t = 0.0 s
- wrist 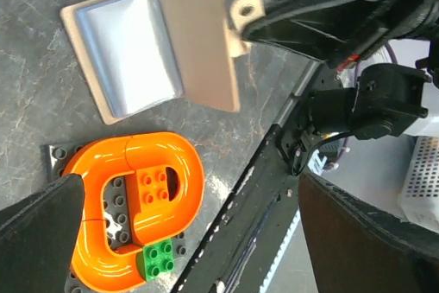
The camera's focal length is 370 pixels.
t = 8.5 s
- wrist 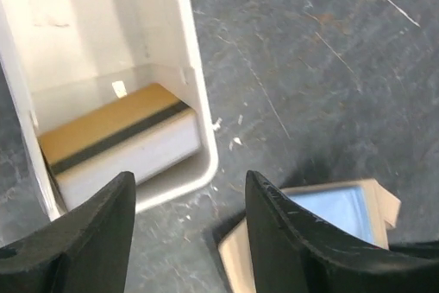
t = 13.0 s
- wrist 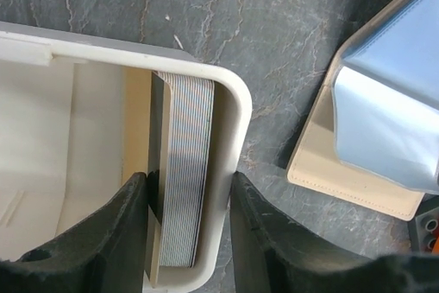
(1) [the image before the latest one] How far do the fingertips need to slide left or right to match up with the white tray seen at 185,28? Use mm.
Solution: Left 2 mm
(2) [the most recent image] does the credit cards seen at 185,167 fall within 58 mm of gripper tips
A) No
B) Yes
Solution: B
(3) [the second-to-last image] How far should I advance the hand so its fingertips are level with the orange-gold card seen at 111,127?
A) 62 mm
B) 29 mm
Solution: A
